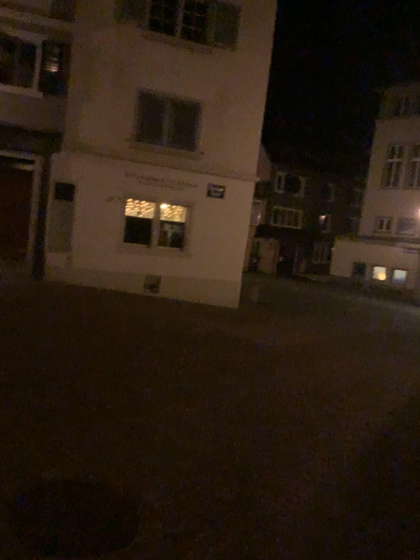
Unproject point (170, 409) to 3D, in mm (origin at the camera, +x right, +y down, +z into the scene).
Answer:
(-371, 1301, 4500)

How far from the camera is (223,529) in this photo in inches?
110

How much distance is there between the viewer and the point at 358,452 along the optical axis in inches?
172

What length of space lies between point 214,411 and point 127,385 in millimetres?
957

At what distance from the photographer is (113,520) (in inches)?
105

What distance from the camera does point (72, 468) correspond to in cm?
311

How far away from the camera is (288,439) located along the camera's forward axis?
14.3 feet

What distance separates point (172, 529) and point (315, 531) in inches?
37.2

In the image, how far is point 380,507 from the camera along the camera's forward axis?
3.41 meters

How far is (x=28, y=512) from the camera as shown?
259 centimetres

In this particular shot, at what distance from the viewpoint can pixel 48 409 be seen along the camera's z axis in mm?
3953

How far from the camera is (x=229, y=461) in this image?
12.1ft

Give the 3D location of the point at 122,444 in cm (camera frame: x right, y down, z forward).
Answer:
(-67, 131, 360)

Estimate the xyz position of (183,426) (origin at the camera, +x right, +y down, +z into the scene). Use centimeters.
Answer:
(-23, 136, 417)
